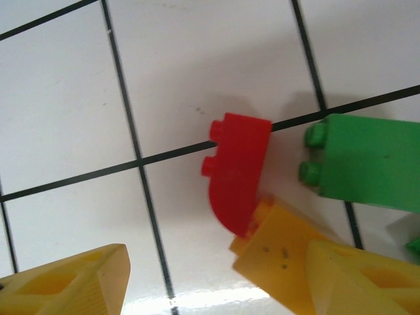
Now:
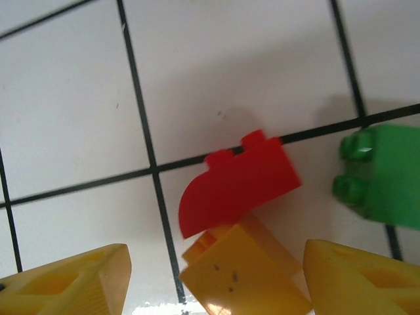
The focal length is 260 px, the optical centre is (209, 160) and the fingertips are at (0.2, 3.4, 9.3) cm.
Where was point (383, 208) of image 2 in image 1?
[333, 186]
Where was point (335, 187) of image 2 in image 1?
[300, 171]
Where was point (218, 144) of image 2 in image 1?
[198, 137]
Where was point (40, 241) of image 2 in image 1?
[33, 233]
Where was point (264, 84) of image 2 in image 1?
[237, 82]
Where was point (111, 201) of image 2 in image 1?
[101, 193]
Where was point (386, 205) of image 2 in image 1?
[337, 183]
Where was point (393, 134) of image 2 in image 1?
[342, 122]
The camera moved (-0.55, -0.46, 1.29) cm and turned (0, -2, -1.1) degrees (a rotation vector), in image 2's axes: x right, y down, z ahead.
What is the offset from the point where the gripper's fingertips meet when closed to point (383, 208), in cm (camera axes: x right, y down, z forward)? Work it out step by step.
Same point in image 1: (333, 186)
Lens distortion: small
With the camera's turn undone = (333, 186) rotated by (0, 2, 1.1) degrees = (344, 189)
Shift in x = 344 - 383 = -39 px
Pixels from centre = 344 - 209 = 135 px
Depth = (focal length · move right - pixels from centre · move ahead) / shift = (260 · (-0.55) - 135 · 1.29) / (-39) = (-143 - 174.15) / (-39) = -317.15 / (-39) = 8.1 cm
Right of the camera = (x - centre x) · depth / focal length = (383 - 209) · 8.1 / 260 = 5.4 cm
Down from the camera = (y - centre y) · depth / focal length = (208 - 160) · 8.1 / 260 = 1.5 cm
From the fingertips = (right, down, depth) - fingertips = (5.4, 1.5, 8.1) - (0.2, 3.4, 9.3) = (5.2, -1.9, -1.2) cm
Between the fingers? no
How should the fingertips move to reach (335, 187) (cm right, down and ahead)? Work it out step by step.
Same point in image 1: (300, 171)
Lens distortion: small
With the camera's turn undone = (300, 171) rotated by (0, 2, 1.1) degrees = (310, 173)
Shift in x = 310 - 335 = -25 px
Pixels from centre = 310 - 209 = 101 px
Depth = (focal length · move right - pixels from centre · move ahead) / shift = (260 · (-0.55) - 101 · 1.29) / (-25) = (-143 - 130.29) / (-25) = -273.29 / (-25) = 10.9 cm
Right of the camera = (x - centre x) · depth / focal length = (335 - 209) · 10.9 / 260 = 5.3 cm
Down from the camera = (y - centre y) · depth / focal length = (187 - 160) · 10.9 / 260 = 1.1 cm
From the fingertips = (right, down, depth) - fingertips = (5.3, 1.1, 10.9) - (0.2, 3.4, 9.3) = (5.1, -2.3, 1.6) cm
Between the fingers? no
